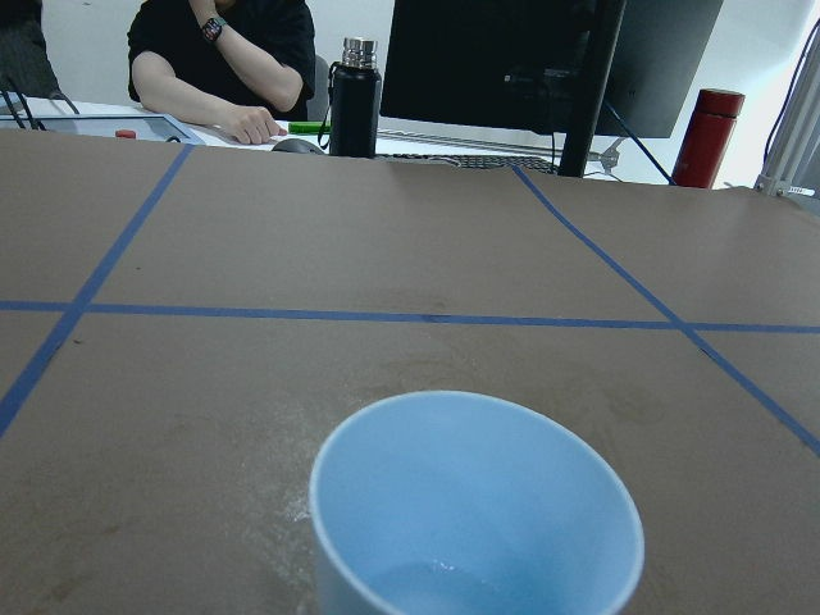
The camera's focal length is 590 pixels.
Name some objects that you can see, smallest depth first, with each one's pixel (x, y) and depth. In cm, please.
1. light blue cup: [447, 502]; 18.8 cm
2. black computer monitor: [487, 63]; 82.1 cm
3. black thermos bottle: [355, 82]; 82.9 cm
4. red thermos bottle: [700, 158]; 88.9 cm
5. black wristwatch: [212, 30]; 124.5 cm
6. green marker: [294, 127]; 124.7 cm

